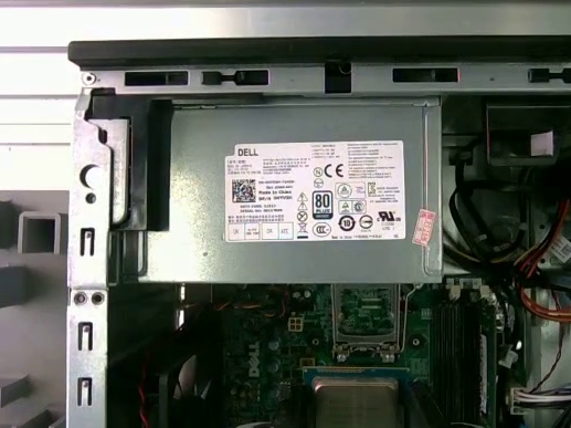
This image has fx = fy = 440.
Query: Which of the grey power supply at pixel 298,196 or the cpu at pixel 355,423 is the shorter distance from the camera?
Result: The cpu
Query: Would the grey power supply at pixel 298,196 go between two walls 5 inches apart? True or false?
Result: True
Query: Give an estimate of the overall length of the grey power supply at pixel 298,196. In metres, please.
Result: 0.117 metres
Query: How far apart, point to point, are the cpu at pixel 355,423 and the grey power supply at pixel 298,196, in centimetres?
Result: 9.3 centimetres
